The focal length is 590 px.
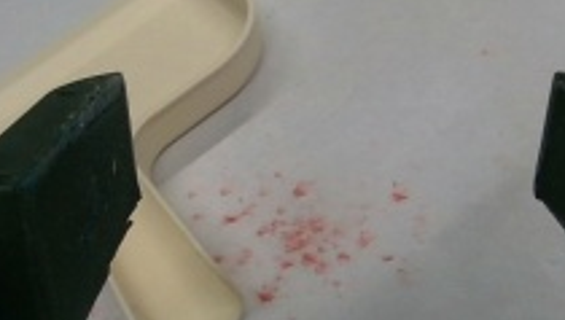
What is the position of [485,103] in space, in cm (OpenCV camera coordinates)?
(6.8, -1.9, 19.3)

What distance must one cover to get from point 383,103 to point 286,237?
0.06 m

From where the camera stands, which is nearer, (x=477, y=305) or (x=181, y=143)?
(x=477, y=305)

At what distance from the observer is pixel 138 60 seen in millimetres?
253

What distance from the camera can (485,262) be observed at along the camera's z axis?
0.16 metres

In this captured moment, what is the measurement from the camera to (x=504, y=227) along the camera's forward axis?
6.56 inches

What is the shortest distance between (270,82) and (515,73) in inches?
3.51

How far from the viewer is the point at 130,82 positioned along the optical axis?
0.809 feet

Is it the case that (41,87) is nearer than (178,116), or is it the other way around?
(178,116)

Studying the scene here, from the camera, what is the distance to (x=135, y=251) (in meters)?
0.20

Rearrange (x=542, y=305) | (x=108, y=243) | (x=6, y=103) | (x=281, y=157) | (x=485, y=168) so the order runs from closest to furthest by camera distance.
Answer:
1. (x=108, y=243)
2. (x=542, y=305)
3. (x=485, y=168)
4. (x=281, y=157)
5. (x=6, y=103)

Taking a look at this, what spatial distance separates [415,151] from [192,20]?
12.4 centimetres

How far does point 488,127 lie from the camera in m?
0.19

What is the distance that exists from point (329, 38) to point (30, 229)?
0.17 metres

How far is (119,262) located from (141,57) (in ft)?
0.32

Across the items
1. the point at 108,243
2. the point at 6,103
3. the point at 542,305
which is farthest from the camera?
the point at 6,103

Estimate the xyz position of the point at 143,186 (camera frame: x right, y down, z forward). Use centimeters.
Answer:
(-4.8, 0.9, 20.7)

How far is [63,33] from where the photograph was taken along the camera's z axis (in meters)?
0.28

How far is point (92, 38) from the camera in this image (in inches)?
10.65

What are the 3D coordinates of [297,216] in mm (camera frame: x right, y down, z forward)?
(5, 18, 188)

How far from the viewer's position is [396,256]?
0.17 metres

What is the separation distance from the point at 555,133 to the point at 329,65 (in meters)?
0.13

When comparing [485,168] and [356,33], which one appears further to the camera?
[356,33]
